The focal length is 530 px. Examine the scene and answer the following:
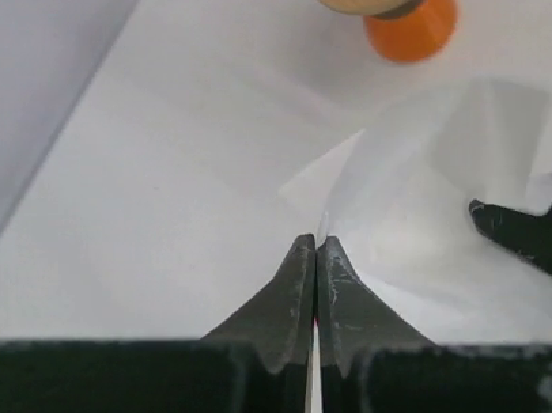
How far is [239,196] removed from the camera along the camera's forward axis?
56.2 cm

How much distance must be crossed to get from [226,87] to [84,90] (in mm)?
221

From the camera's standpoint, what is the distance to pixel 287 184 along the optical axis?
538mm

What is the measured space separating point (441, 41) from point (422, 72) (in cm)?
3.3

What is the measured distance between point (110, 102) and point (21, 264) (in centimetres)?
23.1

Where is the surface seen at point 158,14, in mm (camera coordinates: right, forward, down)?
(-144, 659, -238)

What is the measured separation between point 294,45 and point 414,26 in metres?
0.152

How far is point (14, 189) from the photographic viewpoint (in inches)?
28.71

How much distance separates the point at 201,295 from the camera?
0.564 metres

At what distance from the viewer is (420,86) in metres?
0.488

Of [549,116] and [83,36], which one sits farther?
[83,36]

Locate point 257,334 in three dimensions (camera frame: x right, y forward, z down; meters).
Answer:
(-0.003, 0.082, 0.019)

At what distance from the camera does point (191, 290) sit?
571 millimetres

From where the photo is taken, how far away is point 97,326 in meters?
0.621

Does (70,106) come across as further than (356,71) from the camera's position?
Yes

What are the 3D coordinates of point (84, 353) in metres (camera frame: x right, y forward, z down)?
(-0.012, 0.036, 0.009)

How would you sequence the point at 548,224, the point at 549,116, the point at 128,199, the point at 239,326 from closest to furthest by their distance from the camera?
the point at 239,326
the point at 548,224
the point at 549,116
the point at 128,199

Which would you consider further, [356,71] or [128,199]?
[128,199]

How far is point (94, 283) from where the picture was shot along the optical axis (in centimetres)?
63.3

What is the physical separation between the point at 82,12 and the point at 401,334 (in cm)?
68.5

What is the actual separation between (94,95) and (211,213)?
9.59 inches

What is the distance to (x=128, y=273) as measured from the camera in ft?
2.011

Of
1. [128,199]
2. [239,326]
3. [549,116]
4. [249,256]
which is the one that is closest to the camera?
[239,326]
